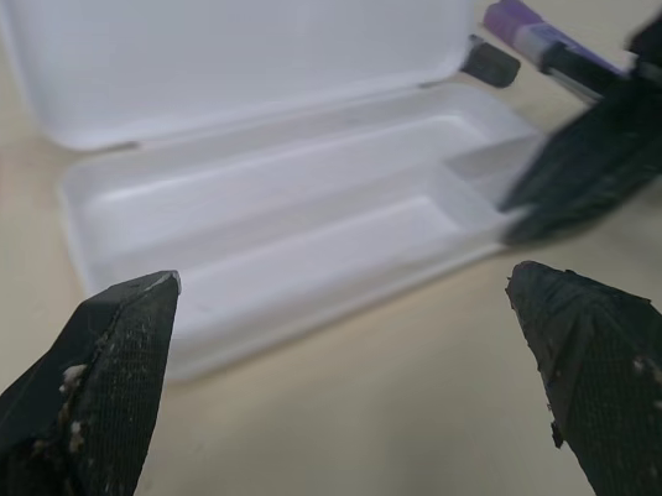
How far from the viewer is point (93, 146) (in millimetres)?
210

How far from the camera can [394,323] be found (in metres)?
0.168

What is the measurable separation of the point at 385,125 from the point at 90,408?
0.707 feet

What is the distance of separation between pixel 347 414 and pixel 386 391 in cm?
1.5

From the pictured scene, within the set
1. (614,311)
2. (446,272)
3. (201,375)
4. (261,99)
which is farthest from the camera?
(261,99)

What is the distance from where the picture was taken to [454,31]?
0.280m

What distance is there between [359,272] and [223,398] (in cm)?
6.5

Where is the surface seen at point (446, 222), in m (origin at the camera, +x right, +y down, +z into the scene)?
(0.047, -0.011, 0.204)

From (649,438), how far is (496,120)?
0.217 meters

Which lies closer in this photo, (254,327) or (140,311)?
(140,311)

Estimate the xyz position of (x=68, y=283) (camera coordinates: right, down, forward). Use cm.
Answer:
(-9.3, 1.3, 16.9)

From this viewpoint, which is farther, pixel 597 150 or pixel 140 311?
pixel 597 150

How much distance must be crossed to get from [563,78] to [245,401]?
266mm

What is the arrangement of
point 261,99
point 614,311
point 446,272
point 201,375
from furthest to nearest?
point 261,99, point 446,272, point 201,375, point 614,311

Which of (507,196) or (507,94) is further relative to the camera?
(507,94)

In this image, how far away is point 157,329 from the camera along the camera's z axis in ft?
0.292

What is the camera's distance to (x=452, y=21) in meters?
0.276

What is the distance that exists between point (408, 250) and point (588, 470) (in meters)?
0.113

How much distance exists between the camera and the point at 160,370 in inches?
3.49

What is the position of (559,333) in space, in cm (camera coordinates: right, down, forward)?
(4.0, 1.5, 8.7)

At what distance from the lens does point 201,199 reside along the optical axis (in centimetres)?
20.0

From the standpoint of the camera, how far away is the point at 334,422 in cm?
14.2

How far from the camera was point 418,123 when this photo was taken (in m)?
0.258
